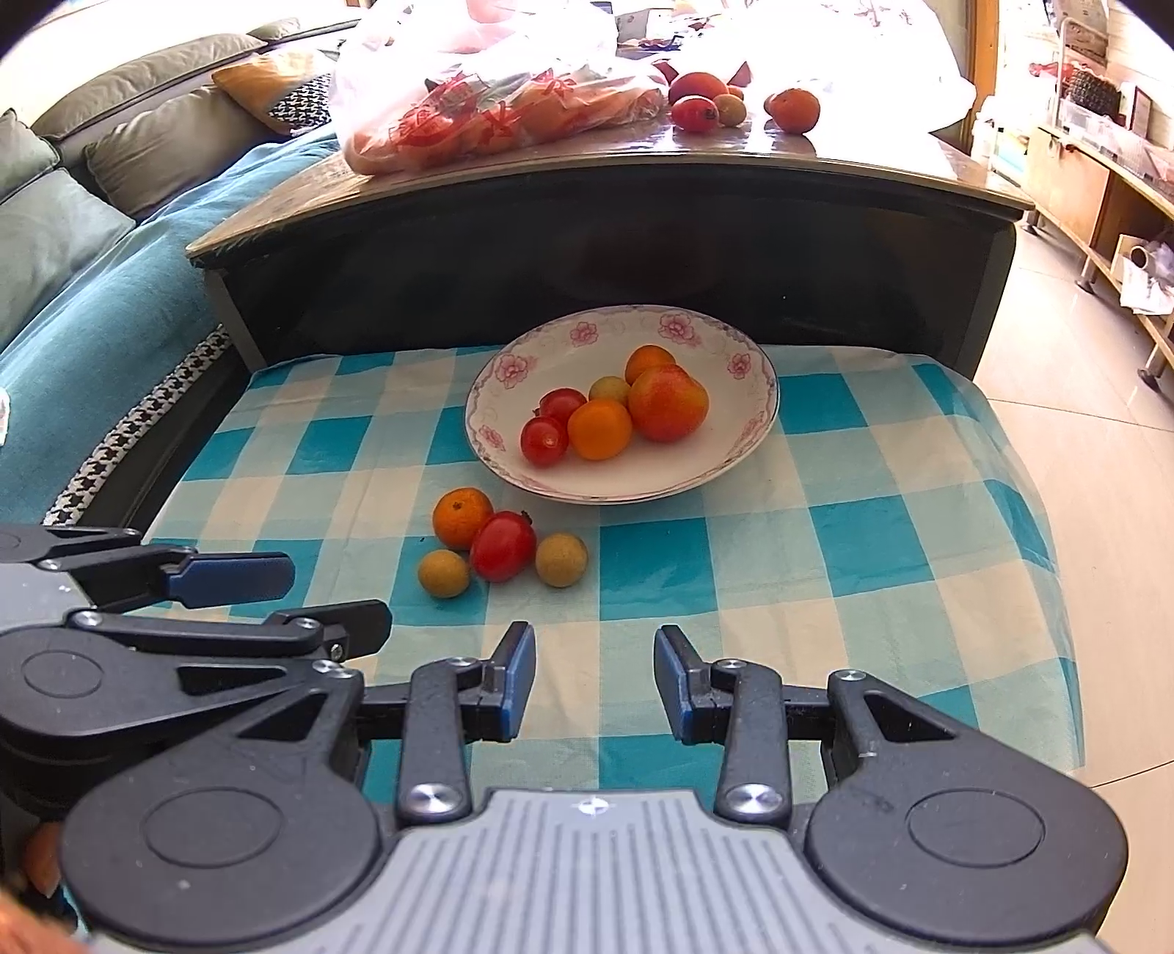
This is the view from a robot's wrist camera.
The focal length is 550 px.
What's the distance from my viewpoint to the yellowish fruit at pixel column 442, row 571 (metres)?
0.262 m
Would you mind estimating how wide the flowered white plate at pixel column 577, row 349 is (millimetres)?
181 mm
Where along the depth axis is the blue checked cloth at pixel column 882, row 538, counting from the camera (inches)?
10.0 in
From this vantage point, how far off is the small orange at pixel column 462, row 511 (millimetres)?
278 mm
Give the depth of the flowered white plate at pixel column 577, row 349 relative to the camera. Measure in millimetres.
370 mm
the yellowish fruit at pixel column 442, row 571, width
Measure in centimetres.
2.7 cm
